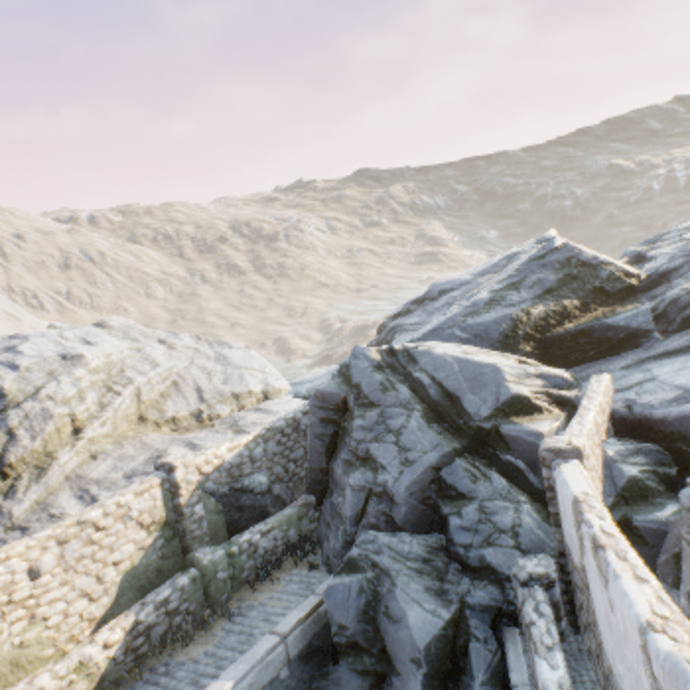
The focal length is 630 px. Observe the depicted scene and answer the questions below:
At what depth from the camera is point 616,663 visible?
8081 mm

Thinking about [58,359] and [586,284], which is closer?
[586,284]

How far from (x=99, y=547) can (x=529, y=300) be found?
44.5 feet

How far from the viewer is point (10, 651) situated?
11867mm

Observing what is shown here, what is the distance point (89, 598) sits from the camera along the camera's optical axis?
1317cm

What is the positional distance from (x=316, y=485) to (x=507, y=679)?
24.5ft

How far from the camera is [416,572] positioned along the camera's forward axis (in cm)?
1282

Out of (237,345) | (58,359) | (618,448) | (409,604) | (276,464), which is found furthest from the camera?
(237,345)

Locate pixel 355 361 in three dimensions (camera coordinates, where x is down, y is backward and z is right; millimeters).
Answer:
(384, -16879, 312)

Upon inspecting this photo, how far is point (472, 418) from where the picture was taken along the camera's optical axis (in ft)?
47.0

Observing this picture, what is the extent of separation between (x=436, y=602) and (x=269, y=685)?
3.45 metres

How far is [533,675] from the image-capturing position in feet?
33.2

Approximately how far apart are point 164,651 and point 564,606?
25.7ft

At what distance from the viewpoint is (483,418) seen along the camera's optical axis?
46.7ft

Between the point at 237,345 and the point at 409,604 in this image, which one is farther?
the point at 237,345

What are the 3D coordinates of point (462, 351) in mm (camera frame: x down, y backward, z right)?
(123, -16374, 3062)

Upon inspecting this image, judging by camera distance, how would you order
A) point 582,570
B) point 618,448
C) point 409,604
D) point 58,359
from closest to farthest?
point 582,570
point 409,604
point 618,448
point 58,359

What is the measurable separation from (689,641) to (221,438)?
1516 centimetres

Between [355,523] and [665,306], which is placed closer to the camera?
[355,523]

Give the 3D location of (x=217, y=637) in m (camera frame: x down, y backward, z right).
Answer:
(5.83, -13.41, -2.54)

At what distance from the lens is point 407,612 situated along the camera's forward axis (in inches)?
481

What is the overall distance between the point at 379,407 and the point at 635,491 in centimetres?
585

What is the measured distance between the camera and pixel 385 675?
41.7ft
